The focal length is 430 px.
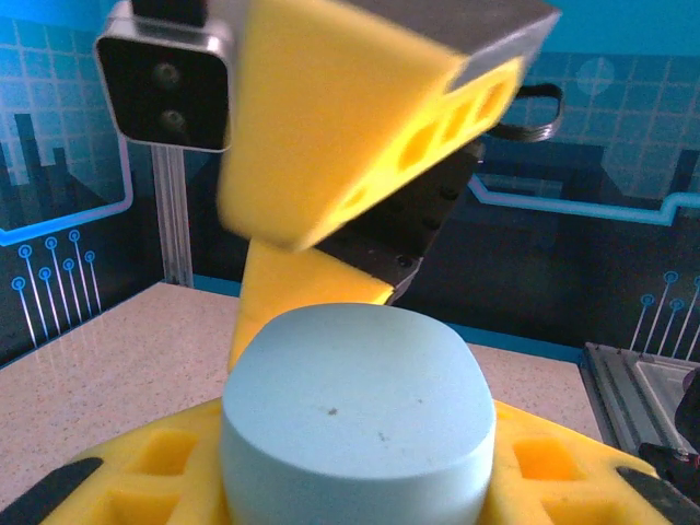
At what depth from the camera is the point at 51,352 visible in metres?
0.56

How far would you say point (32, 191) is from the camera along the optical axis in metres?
0.55

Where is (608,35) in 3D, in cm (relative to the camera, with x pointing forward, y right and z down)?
(52.1, 32.0, -28.0)

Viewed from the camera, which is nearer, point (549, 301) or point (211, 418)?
point (211, 418)

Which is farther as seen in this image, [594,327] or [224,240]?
[224,240]

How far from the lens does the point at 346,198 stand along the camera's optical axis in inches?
2.56

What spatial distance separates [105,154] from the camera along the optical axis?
2.129 ft

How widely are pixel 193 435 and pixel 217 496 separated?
1.6cm

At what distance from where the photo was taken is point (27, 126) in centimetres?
53.4

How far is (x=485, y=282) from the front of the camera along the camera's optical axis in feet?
2.18

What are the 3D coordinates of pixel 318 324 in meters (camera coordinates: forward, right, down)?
(0.073, -0.005, 0.011)

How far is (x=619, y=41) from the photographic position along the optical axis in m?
0.52

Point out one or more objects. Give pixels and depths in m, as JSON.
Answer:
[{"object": "case", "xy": [356, 420], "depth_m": 0.050}]

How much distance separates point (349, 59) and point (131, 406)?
515 mm

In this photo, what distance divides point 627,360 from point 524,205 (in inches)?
10.54

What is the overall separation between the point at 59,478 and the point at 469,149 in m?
0.12

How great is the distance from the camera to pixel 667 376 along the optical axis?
0.57m

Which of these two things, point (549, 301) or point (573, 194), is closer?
point (573, 194)
